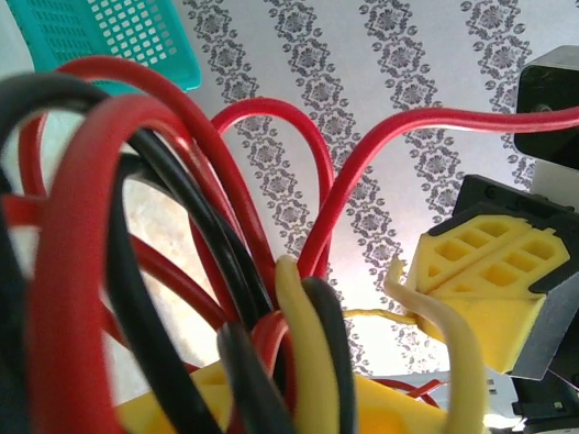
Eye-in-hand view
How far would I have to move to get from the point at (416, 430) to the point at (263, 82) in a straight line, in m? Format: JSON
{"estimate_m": 0.733}
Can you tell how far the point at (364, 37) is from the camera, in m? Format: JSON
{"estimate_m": 0.687}
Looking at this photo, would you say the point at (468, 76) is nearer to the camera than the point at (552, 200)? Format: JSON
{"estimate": false}
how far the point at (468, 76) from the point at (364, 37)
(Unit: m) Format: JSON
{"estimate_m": 0.170}
